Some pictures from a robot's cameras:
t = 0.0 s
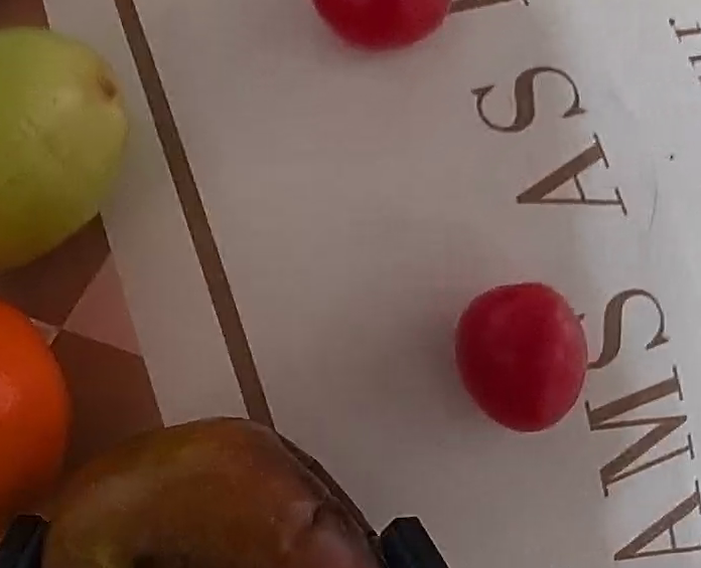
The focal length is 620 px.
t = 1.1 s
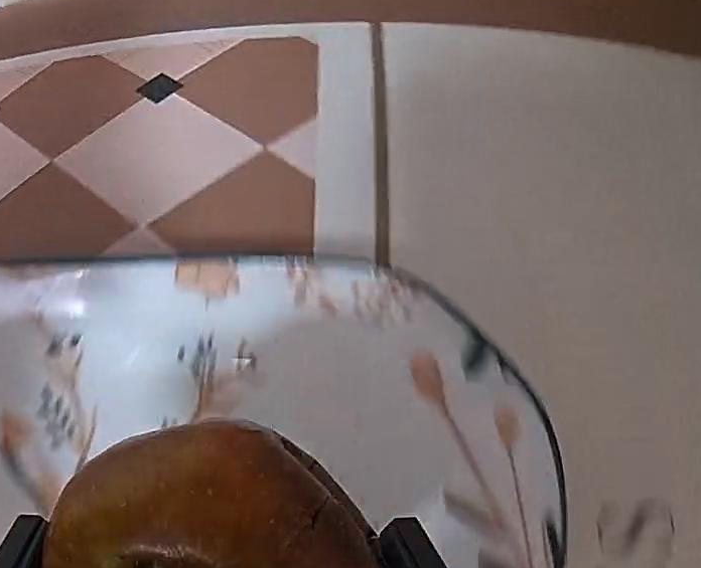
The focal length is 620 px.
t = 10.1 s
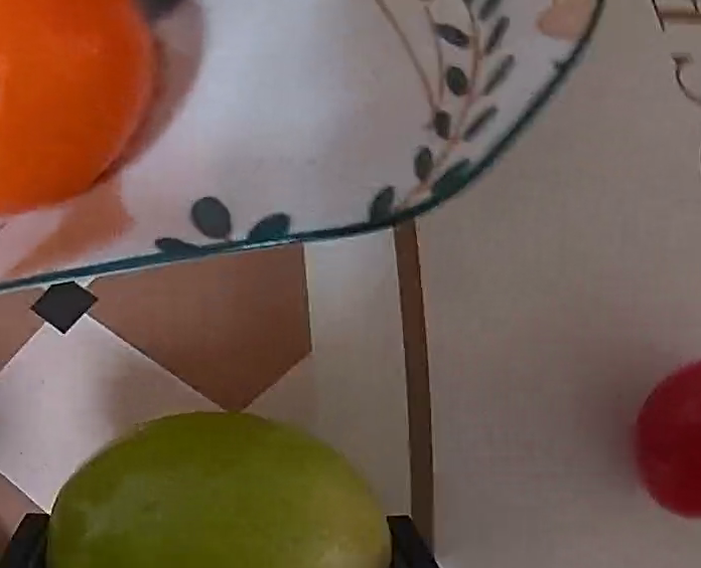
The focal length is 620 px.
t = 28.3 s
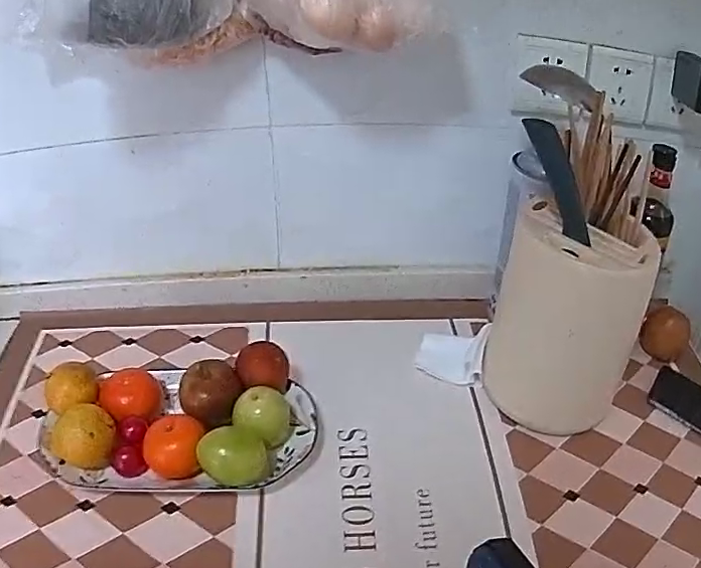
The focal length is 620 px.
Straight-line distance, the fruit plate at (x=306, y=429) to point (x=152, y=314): 28.8 cm.
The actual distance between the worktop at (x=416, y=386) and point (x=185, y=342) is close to 27.7 cm.
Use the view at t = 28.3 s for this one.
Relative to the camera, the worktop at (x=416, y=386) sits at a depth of 67.6 cm.
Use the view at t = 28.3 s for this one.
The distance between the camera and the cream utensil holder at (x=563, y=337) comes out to 56.4 cm.
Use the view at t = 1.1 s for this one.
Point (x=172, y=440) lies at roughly 9.3 cm from the camera.
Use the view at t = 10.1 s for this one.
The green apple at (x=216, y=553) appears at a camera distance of 8.2 cm.
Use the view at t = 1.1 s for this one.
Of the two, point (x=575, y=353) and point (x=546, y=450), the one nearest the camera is point (x=546, y=450).
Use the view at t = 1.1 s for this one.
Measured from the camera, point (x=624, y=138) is 21.4 cm away.
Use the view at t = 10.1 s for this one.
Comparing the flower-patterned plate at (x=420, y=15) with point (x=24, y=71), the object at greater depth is the flower-patterned plate at (x=420, y=15).
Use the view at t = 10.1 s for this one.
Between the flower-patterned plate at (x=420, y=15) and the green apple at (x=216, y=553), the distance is 11.8 cm.
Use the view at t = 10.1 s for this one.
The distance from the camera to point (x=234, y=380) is 13.6 cm.
